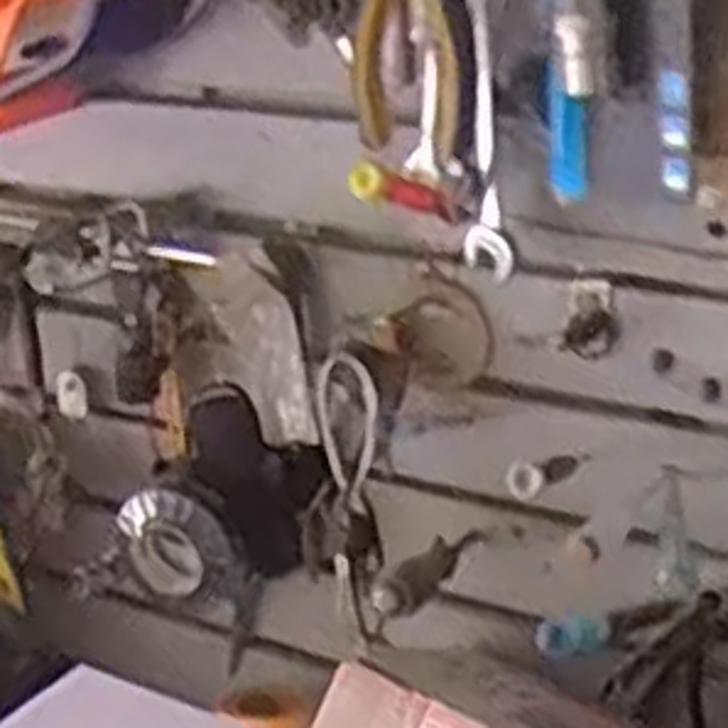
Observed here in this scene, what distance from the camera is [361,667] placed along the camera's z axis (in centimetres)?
71.7

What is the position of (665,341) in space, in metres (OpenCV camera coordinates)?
(0.140, -0.010, 0.702)

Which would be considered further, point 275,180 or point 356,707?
point 275,180

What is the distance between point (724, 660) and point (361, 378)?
226 mm

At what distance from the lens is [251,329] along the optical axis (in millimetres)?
793

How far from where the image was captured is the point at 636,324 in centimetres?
70.6

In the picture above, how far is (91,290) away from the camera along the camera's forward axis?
0.830 meters

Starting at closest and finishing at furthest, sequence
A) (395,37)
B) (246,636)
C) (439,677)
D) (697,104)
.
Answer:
(697,104)
(395,37)
(439,677)
(246,636)

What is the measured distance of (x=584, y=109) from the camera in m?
0.614

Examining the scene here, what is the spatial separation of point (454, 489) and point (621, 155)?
228mm

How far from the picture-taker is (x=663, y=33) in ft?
1.919

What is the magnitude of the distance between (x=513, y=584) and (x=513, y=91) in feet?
0.921

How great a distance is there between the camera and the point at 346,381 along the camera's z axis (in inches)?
29.53

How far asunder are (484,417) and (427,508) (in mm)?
55

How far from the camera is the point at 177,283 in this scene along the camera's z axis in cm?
84.7

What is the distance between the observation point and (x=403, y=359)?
0.783 metres

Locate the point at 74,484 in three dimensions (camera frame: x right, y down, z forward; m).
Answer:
(-0.180, 0.074, 0.947)

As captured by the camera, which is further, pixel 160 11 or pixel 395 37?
pixel 160 11

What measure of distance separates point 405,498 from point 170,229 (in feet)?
0.661

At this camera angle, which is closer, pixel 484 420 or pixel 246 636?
pixel 484 420

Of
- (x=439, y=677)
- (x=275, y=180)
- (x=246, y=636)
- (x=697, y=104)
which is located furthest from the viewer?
(x=246, y=636)

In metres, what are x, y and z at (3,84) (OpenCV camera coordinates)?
(-0.192, -0.149, 0.794)

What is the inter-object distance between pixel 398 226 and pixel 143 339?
16.7 centimetres
